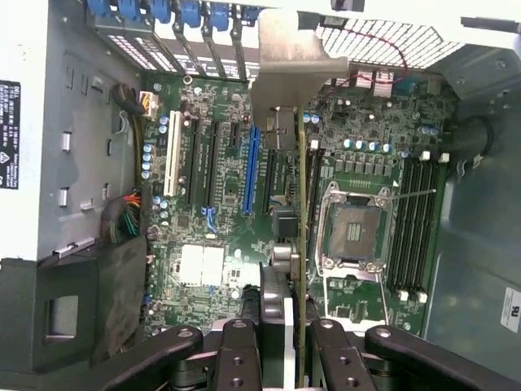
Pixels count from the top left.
What distance separates pixel <50, 316> from the camera in meters? Leave out the unit. -> 0.216
What's the depth to the CPU socket at <350, 229> in meters? Leave out the unit. -> 0.342
need distance pixel <89, 30> to the motherboard at <204, 245>
I need it in meters. Leave out the unit. -> 0.215
Which one is less deep in the scene, the motherboard at <204, 245> or pixel <308, 341>? -> pixel <308, 341>
Is pixel <119, 328> at less than 0.18 meters from the camera? Write 1 for yes and 0 for no. -> 0
For pixel <170, 164> and pixel <89, 30>, how much farther from the camera is the first in meters? Leave out the unit. -> 0.098
Is pixel <90, 321> or is pixel <144, 58> the farther one from the camera? -> pixel <144, 58>
